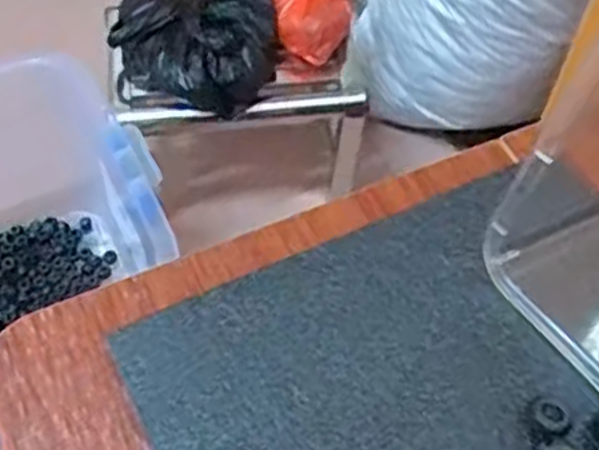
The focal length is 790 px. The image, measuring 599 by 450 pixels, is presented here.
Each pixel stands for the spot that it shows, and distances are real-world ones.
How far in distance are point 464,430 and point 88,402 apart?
16.3cm

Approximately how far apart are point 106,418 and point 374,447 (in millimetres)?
117

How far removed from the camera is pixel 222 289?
364mm

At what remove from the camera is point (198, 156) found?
3.786 feet

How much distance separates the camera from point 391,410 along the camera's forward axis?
33.6 cm

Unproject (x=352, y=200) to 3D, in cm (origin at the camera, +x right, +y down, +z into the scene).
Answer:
(2.7, -1.2, 40.8)

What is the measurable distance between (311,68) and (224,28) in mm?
126

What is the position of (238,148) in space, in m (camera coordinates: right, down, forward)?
(-0.090, -0.111, 1.150)

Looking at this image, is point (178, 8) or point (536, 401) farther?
point (178, 8)

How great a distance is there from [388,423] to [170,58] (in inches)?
23.70

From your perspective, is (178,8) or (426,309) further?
(178,8)

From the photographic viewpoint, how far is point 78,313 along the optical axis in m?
0.37

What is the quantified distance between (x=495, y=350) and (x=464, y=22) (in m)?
0.61

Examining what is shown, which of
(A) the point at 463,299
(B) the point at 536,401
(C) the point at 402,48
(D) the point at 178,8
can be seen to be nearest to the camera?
(B) the point at 536,401

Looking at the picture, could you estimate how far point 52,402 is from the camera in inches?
13.52

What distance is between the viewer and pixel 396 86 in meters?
1.02

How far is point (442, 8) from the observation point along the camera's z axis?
0.90m

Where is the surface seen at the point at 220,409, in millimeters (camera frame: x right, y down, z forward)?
(-33, 78, 332)

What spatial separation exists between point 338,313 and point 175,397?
0.271ft

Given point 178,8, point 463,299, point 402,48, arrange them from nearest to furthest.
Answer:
1. point 463,299
2. point 178,8
3. point 402,48

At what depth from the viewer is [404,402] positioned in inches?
13.33

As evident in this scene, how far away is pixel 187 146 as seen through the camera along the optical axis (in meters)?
1.15

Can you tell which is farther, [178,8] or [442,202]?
[178,8]
